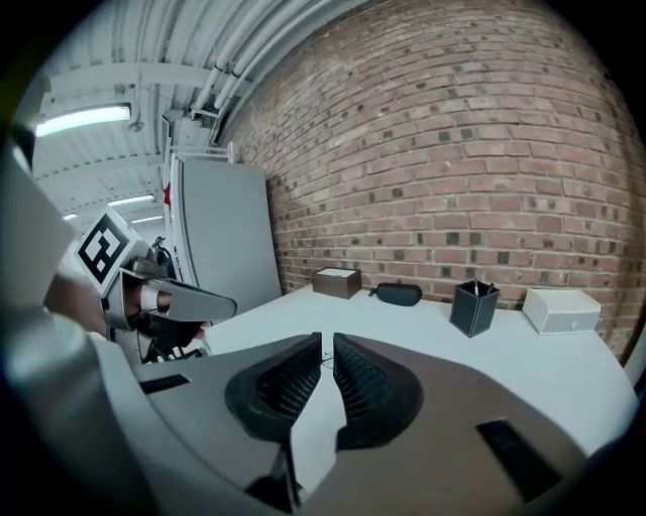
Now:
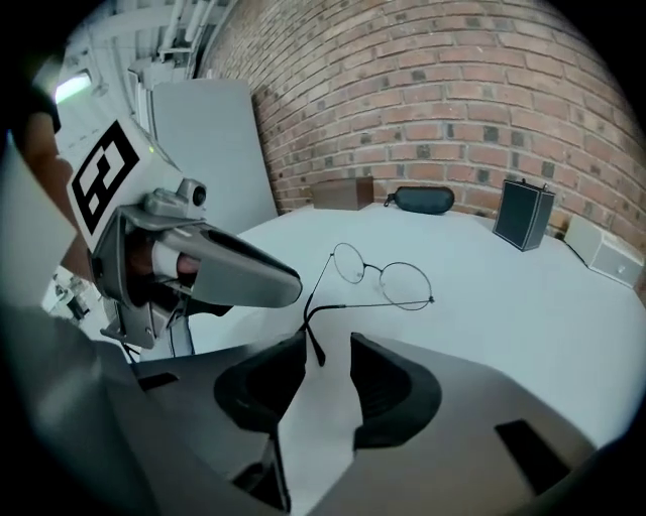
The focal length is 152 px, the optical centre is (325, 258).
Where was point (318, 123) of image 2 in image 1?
[319, 221]
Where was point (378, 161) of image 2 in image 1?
[364, 259]
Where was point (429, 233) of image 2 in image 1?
[397, 327]
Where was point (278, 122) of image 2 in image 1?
[287, 211]
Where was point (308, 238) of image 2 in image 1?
[309, 327]
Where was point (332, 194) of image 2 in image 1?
[328, 284]
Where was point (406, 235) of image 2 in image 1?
[379, 330]
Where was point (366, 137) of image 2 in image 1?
[356, 240]
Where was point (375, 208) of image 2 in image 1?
[362, 297]
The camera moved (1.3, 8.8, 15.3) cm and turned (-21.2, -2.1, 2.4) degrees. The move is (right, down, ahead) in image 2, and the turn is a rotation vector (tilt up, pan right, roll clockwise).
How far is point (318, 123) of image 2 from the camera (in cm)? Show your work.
Match in image 1: (319, 221)
Lens distortion: too large to triangulate
Depth by eye ~ 49.5 cm
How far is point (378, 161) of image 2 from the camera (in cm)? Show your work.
Match in image 1: (364, 259)
Lens distortion: too large to triangulate
Depth by eye ~ 45.2 cm
